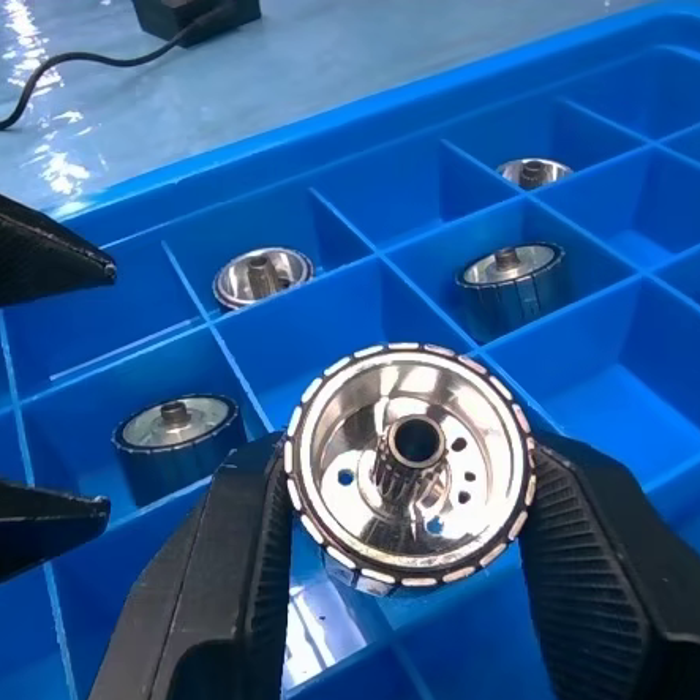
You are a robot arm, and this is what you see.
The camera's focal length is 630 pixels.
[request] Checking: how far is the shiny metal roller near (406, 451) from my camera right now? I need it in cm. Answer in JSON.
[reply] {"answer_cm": 9.0}
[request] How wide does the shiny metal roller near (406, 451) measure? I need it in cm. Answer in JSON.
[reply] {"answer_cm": 3.4}
